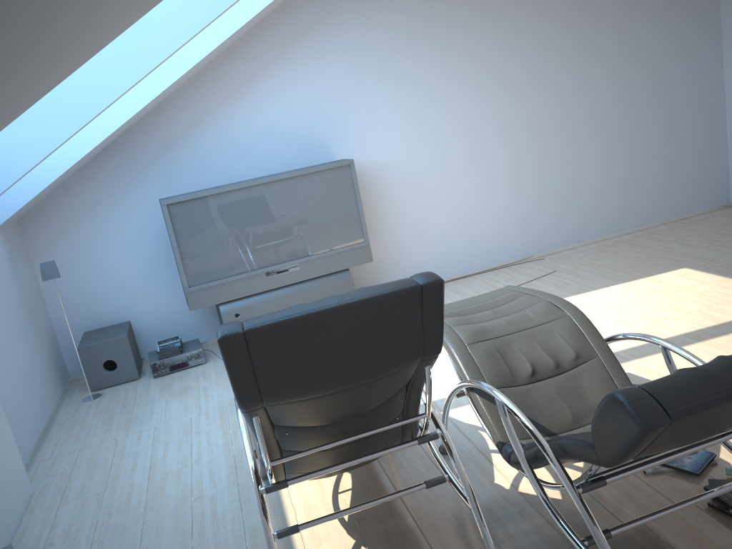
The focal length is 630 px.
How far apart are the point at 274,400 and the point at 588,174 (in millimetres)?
5556

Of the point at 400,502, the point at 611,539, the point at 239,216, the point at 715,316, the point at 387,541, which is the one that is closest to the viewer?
the point at 611,539

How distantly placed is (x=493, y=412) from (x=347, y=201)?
10.8 feet

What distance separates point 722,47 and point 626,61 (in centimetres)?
121

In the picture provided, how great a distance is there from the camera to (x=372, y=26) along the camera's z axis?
19.2 ft

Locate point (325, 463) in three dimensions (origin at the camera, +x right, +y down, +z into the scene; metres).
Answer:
(-0.17, 0.77, 2.59)

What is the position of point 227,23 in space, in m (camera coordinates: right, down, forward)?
(-1.07, -1.94, 4.89)

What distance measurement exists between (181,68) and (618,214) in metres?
4.75

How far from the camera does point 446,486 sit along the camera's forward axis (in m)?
3.08

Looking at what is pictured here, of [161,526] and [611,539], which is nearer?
[611,539]

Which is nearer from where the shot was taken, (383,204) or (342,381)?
(342,381)

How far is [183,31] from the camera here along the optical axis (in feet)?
11.6

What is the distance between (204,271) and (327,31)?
2.44 metres

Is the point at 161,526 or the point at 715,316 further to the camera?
the point at 715,316

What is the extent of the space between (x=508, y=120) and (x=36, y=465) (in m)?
5.08

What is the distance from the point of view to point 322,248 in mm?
5677

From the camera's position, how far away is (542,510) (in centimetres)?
277

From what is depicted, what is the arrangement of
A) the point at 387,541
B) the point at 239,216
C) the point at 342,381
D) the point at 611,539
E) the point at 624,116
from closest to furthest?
the point at 342,381
the point at 611,539
the point at 387,541
the point at 239,216
the point at 624,116

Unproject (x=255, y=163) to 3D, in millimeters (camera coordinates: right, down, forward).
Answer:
(-1011, -1018, 5805)

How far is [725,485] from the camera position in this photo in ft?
7.31

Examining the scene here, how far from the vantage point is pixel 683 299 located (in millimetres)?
4836

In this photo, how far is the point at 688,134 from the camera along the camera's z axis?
6975mm

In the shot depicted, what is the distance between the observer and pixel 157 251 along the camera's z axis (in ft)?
18.8
